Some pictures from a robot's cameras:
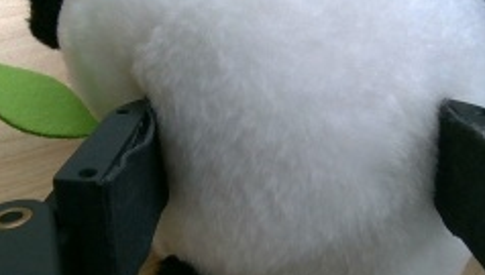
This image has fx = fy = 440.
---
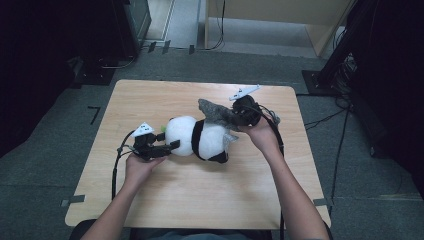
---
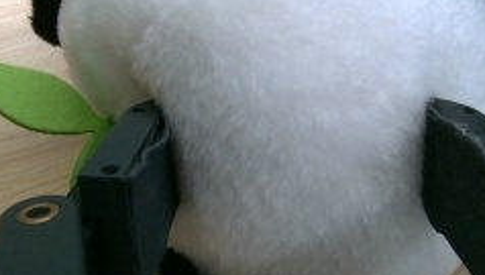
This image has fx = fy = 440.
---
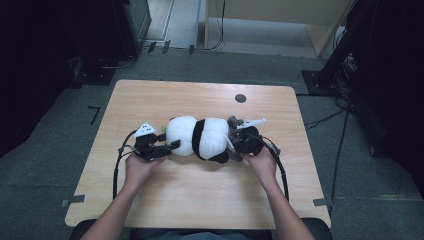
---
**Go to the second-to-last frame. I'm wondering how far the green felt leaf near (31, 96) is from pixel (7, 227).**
5.0 inches

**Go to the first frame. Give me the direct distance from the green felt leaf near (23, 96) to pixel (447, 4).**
6.1 inches

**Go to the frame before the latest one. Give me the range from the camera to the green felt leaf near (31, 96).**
7.0 inches

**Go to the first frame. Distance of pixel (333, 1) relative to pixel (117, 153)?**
2.0 inches

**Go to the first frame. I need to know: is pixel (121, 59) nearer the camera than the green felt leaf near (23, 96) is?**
yes

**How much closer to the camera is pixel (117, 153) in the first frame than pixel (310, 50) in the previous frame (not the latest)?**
0.8 inches

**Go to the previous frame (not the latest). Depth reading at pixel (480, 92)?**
3.9 inches

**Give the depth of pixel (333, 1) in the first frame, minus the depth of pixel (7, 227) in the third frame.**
0.8 inches

